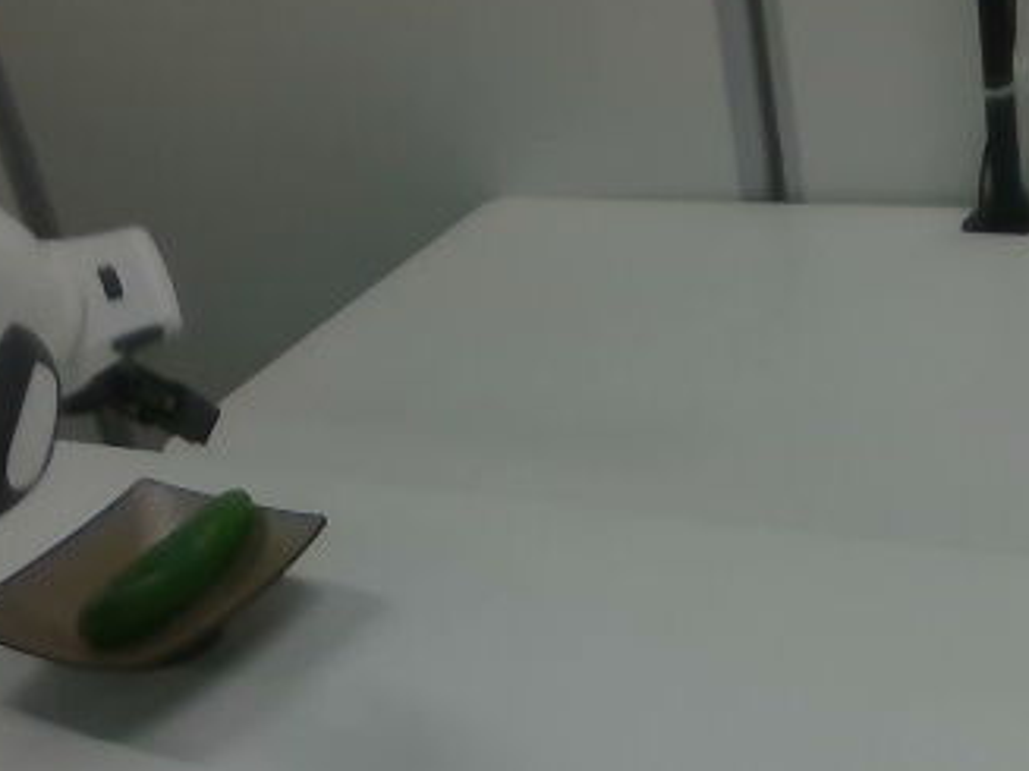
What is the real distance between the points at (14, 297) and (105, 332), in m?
0.10
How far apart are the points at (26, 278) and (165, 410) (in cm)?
19.3
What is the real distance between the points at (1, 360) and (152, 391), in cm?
20.5
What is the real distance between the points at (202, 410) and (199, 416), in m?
0.005
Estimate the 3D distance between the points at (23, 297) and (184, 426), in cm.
21.3
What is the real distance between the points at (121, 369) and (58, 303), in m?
0.11
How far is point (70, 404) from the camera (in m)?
1.19
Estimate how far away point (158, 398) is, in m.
1.23
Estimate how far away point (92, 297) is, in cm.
112.8
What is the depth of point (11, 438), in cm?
102.7
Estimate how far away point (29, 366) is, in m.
1.04
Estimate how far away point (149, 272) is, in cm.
113.9
